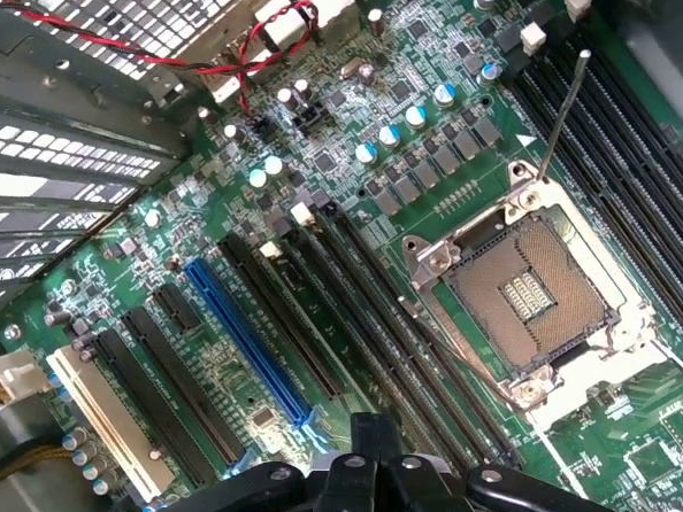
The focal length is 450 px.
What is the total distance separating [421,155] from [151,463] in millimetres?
196

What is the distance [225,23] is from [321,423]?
0.590 feet

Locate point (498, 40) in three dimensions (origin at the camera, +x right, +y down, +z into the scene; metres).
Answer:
(0.066, -0.090, 0.189)

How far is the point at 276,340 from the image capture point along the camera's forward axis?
0.713 feet

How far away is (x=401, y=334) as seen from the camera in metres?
0.20

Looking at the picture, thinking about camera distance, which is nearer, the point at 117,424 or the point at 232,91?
the point at 232,91

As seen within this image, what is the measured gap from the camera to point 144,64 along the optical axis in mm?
171

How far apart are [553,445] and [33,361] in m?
0.26

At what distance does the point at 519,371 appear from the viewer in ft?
0.66

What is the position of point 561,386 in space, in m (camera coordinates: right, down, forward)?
(0.095, 0.056, 0.195)

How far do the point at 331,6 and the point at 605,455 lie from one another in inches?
8.83

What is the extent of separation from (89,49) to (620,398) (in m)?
0.25

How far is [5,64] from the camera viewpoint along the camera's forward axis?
12.1 cm

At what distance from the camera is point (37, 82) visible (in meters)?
0.13

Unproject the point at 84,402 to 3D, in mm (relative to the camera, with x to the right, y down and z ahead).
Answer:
(-124, 71, 215)

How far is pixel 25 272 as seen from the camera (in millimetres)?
214

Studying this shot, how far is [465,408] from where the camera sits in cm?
20.8

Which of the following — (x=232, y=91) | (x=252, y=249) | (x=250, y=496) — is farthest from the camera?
(x=252, y=249)

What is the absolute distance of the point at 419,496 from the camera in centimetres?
8.5

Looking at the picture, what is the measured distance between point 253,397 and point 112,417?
0.07 metres

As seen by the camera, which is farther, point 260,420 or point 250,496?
point 260,420

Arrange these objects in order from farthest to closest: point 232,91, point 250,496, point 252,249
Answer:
point 252,249, point 232,91, point 250,496
